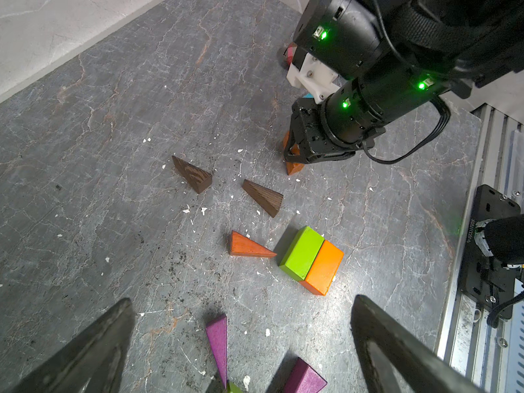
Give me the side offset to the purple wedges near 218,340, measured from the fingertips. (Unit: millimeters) Left 26 millimeters
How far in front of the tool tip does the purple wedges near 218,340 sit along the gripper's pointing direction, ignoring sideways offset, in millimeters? 79 millimeters
